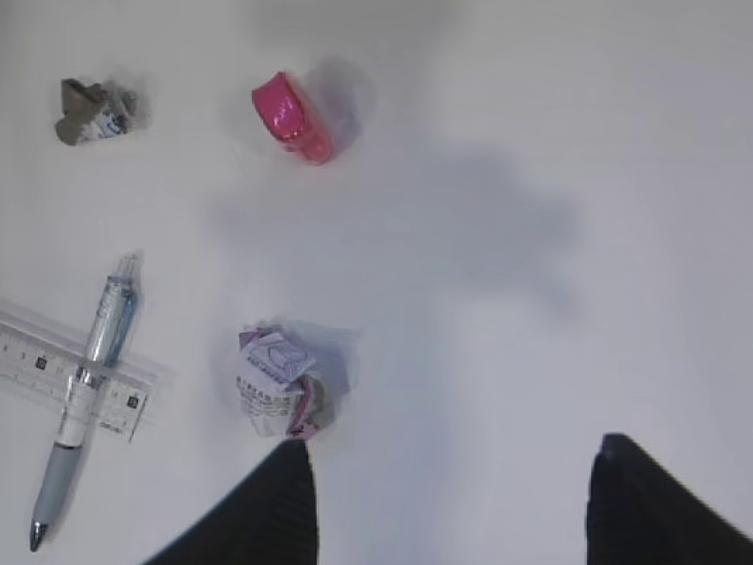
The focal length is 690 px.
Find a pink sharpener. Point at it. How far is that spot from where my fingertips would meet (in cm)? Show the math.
Where the fingertips would meet: pixel (446, 455), depth ≈ 12.1 cm
Pink sharpener: pixel (283, 104), depth ≈ 29.9 cm
Ahead = object depth - fingertip depth = 29.9 - 12.1 = 17.8 cm
Right of the fingertips ≈ -7.2 cm
Down from the fingertips ≈ -11.4 cm
Straight-line distance = sqrt(ahead^2 + right^2 + down^2) = sqrt(17.8^2 + (-7.2)^2 + (-11.4)^2) = 22.3 cm
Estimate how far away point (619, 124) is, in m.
0.316
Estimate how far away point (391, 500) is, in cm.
32.7
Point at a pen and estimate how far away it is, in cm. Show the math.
Position in the image: (120, 295)
Opposite edges: (29, 545), (135, 256)
Span in the image = sqrt((135 - 29)^2 + (545 - 256)^2) = 308 px
Real span ≈ 14.8 cm
Depth = focal length * real span / span in the image = 690 * 14.8 / 308 = 33.2 cm
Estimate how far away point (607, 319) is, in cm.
31.6
